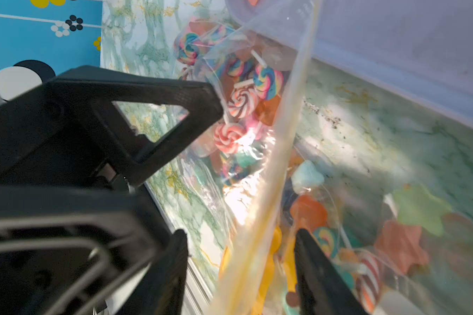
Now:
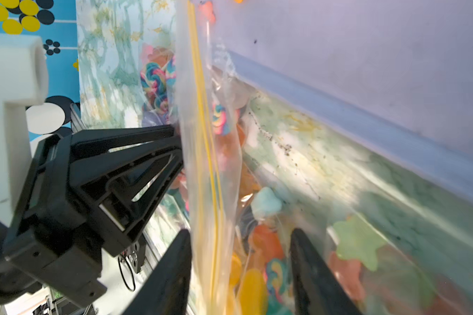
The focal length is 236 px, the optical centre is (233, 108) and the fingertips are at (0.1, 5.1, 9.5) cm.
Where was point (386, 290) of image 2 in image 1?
[453, 255]
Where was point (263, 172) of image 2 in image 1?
[304, 146]
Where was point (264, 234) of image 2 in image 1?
[310, 202]
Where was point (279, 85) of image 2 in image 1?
[335, 54]
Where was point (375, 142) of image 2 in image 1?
[448, 106]
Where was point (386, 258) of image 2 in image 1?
[452, 225]
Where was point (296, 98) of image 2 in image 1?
[355, 66]
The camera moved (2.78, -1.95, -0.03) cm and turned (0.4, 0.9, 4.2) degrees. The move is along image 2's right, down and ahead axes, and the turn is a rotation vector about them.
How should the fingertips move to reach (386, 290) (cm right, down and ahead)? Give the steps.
Same point in image 1: (453, 255)
Lens distortion: small
With the camera's turn undone = (453, 255) rotated by (-0.4, -0.9, -4.2) degrees = (457, 239)
Disparity in x = 457 - 386 = 71 px
Pixels from centre = 457 - 233 = 224 px
Depth = (focal length * move right - pixels from centre * move ahead) / disparity = (236 * 2.78 - 224 * (-0.03)) / 71 = (656.08 - (-6.72)) / 71 = 662.8 / 71 = 9.3 cm
Right of the camera ≈ 6.0 cm
Down from the camera ≈ 6.8 cm
Offset = (right, down, depth) - fingertips = (6.0, 6.8, 9.3) - (0.1, 5.1, 9.5) = (5.9, 1.7, -0.2) cm
Between the fingers? no
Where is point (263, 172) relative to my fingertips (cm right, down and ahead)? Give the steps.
Same point in image 1: (304, 146)
Lens distortion: small
With the camera's turn undone = (304, 146) rotated by (-0.4, -0.9, -4.2) degrees = (303, 142)
Disparity in x = 303 - 263 = 40 px
Pixels from centre = 303 - 233 = 70 px
Depth = (focal length * move right - pixels from centre * move ahead) / disparity = (236 * 2.78 - 70 * (-0.03)) / 40 = (656.08 - (-2.1)) / 40 = 658.18 / 40 = 16.5 cm
Right of the camera ≈ 2.1 cm
Down from the camera ≈ 4.2 cm
Offset = (right, down, depth) - fingertips = (2.1, 4.2, 16.5) - (0.1, 5.1, 9.5) = (2.0, -0.9, 7.0) cm
Between the fingers? no
